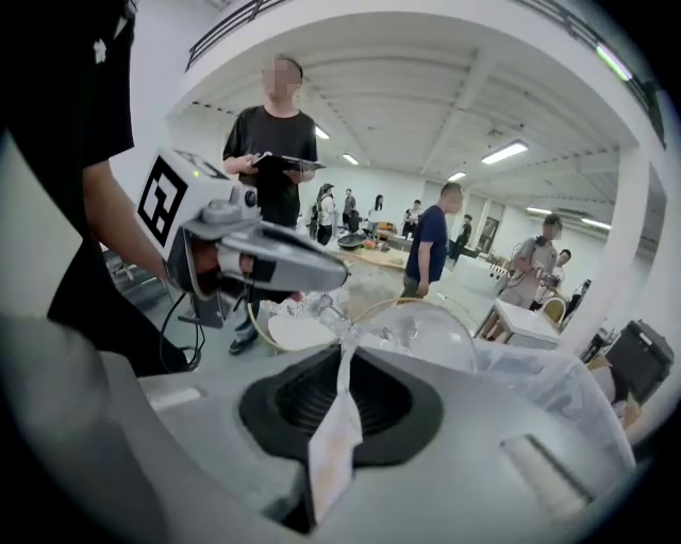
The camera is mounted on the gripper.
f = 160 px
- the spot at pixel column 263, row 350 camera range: 1094mm
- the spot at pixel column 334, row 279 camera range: 138mm
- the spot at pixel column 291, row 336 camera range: 714mm
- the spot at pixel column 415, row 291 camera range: 1421mm
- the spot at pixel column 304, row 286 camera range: 130mm
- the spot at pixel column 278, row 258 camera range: 114mm
